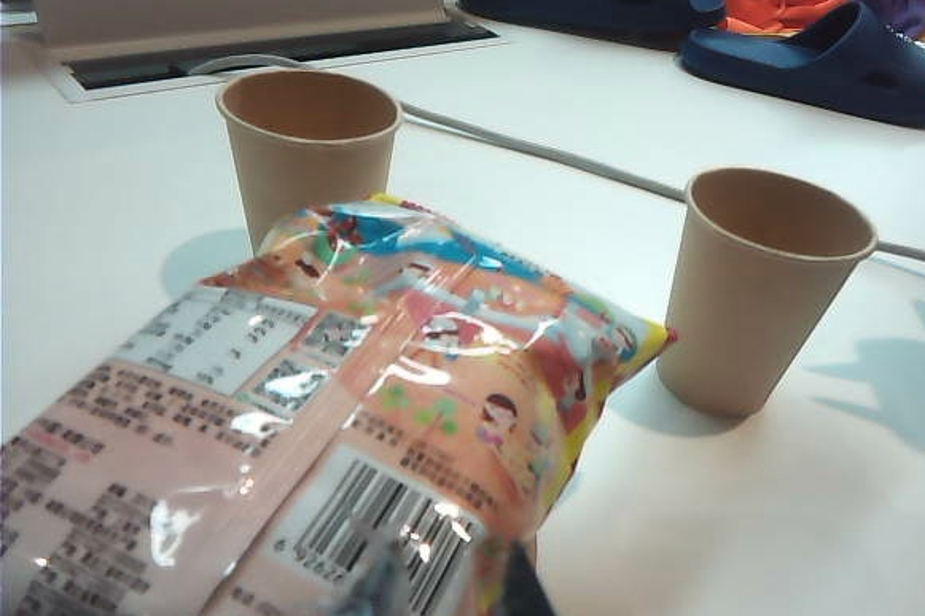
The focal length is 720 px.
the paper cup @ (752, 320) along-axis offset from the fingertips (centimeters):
17.7
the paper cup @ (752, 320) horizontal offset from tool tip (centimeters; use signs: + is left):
-9.8
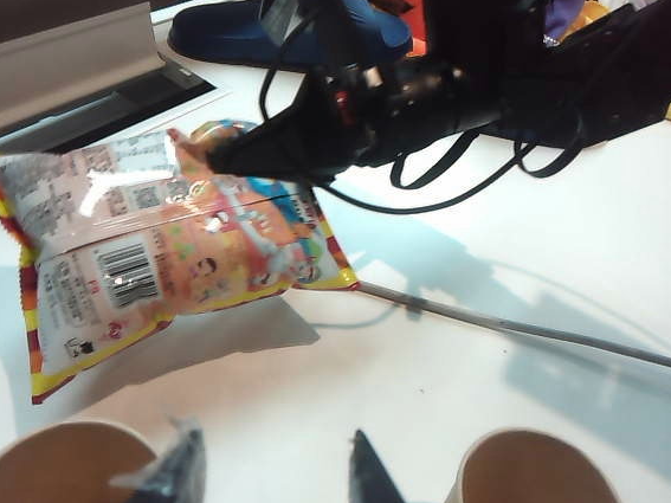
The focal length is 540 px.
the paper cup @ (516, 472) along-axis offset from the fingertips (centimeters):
11.3
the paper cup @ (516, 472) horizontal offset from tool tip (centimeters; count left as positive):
-10.1
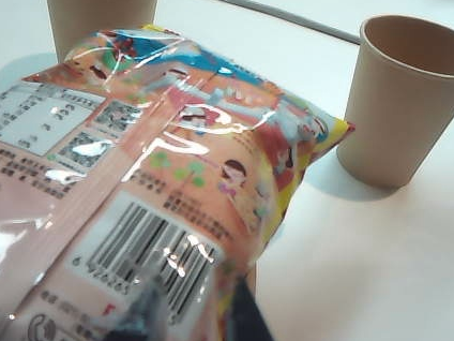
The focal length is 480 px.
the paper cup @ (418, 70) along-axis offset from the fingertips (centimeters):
16.7
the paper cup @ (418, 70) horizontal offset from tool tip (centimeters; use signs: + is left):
-9.9
